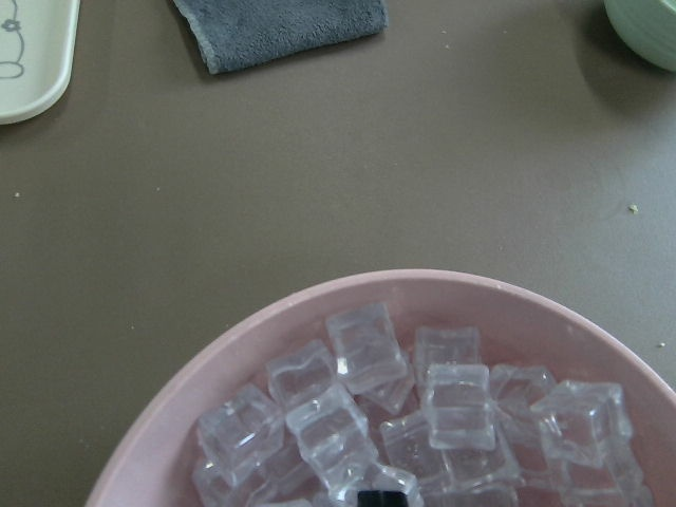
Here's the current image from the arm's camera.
Less than 0.2m from the camera: is that where point [355, 439] is? Return a boolean.
=> True
Less than 0.12m from the camera: is that where point [619, 448] is? Return a boolean.
=> False
Less than 0.08m from the camera: is that where point [518, 359] is? Return a boolean.
=> False
Less than 0.5m from the camera: is that where point [137, 170] is? Return a boolean.
=> True
Less than 0.4m from the camera: is that where point [404, 376] is? Return a boolean.
=> True
Less than 0.08m from the camera: is that where point [632, 410] is? Return a boolean.
=> False
What distance is there between point [518, 359] and point [149, 352], in m? Digits only.
=> 0.168
